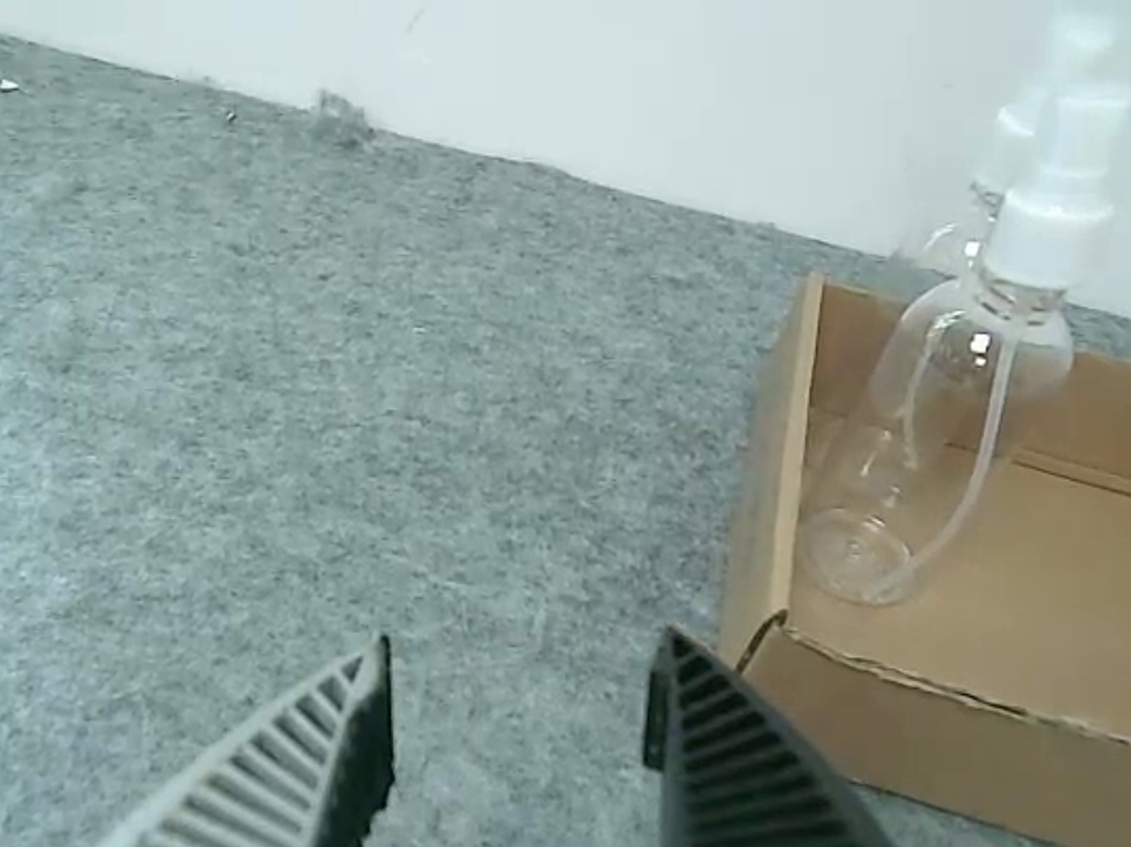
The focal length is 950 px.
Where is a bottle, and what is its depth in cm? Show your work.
Location: (976, 352)
Edge pixels: (917, 299), (1053, 394)
Size in the image = √((1053 − 917)² + (394 − 299)²) = 166 px
Actual size ≈ 4.2 cm
Depth = focal length × actual size ÷ size in the image = 950 × 4.2 ÷ 166 = 24.0 cm
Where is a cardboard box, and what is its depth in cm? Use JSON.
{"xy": [1041, 755], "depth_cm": 21.7}
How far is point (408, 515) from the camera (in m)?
0.298
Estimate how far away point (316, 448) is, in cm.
31.5
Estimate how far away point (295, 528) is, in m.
0.289
